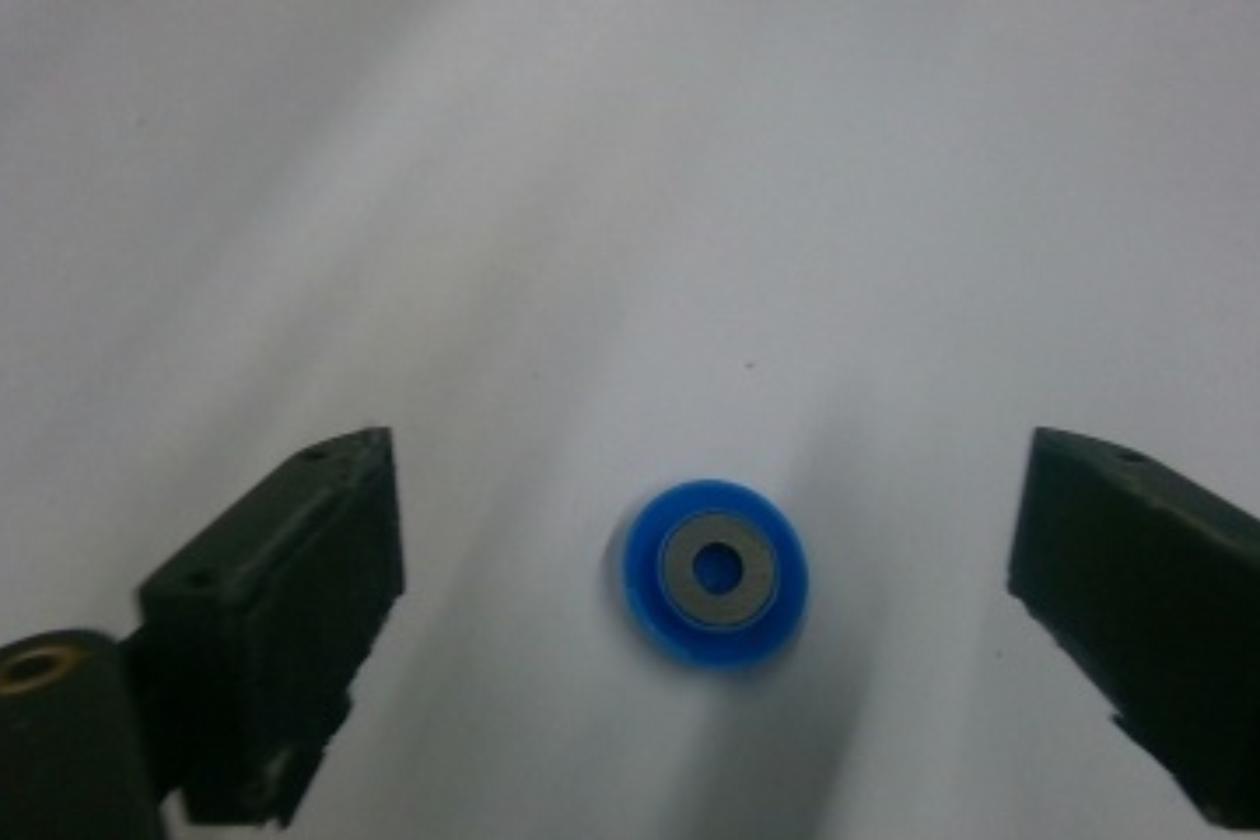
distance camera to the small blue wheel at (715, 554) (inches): 4.8
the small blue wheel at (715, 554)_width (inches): 1.1
